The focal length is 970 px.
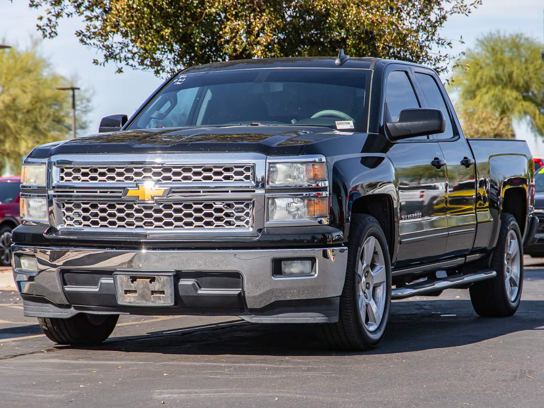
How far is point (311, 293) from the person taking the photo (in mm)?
5746

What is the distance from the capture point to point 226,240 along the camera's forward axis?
5.68m

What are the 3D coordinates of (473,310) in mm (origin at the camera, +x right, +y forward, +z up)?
(1929, 9336, -1024)

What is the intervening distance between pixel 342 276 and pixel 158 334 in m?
2.24

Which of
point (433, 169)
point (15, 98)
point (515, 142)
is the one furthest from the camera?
point (15, 98)

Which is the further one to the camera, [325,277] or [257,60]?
[257,60]

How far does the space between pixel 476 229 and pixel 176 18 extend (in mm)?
8546

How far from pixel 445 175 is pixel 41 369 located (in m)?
3.43

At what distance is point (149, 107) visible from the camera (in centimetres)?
763

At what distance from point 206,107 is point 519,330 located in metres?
3.00

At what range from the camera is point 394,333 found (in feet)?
24.4

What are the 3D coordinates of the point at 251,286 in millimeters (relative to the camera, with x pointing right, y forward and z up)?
(-118, 5680, -482)

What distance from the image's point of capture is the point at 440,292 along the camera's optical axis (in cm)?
755

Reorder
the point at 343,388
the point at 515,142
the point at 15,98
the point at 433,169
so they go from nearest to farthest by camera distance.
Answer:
the point at 343,388
the point at 433,169
the point at 515,142
the point at 15,98

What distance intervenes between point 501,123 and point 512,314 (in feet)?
175

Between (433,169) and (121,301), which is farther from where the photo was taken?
(433,169)

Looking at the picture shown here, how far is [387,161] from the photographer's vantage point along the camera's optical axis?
6605mm

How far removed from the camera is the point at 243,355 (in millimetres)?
6281

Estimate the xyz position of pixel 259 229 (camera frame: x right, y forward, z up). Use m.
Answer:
(-0.08, 5.69, -0.15)

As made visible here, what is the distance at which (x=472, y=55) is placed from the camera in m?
61.8

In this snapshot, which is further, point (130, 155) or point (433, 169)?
point (433, 169)

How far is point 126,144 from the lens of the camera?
6012mm

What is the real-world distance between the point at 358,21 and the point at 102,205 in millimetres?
10052
